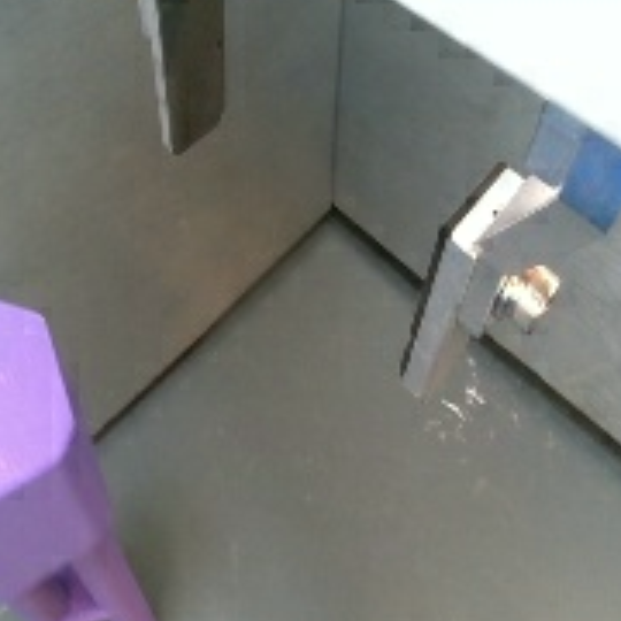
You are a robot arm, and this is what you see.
<question>How far back from the lens is pixel (81, 446)? Write numbers in words.</question>
<answer>Fourteen centimetres.</answer>
<question>camera to pixel (84, 595) distance pls
Write numbers in words.</question>
<answer>Twenty centimetres.</answer>
<question>Which of pixel (146, 77) or pixel (1, 39) is the shorter distance from the camera?</question>
<answer>Pixel (1, 39).</answer>
<question>Does pixel (84, 401) lie beyond 60 centimetres of the camera? (yes/no)</question>
<answer>No.</answer>
<question>the depth at pixel (536, 477)? Write numbers in words.</question>
<answer>Thirty centimetres.</answer>
<question>Pixel (257, 119) — depth? Write numbers in words.</question>
<answer>Thirty-five centimetres.</answer>
